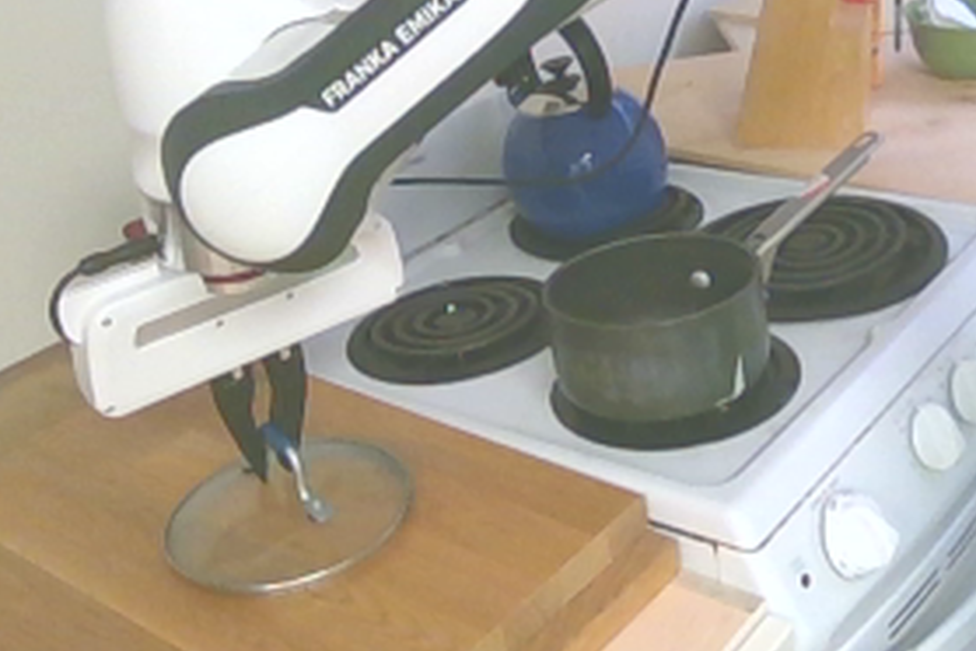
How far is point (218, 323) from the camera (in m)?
0.825
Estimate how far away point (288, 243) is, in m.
0.663
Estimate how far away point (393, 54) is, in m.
0.622
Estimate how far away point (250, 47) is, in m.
0.742
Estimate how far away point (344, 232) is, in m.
0.670
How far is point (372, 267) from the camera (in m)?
0.881
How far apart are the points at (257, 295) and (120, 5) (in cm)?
19.7
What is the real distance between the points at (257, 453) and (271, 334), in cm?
8.8
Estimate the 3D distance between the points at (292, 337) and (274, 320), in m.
0.019
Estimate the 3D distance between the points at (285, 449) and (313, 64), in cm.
36.1
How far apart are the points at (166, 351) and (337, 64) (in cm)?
27.2
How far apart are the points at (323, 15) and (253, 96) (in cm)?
10.5
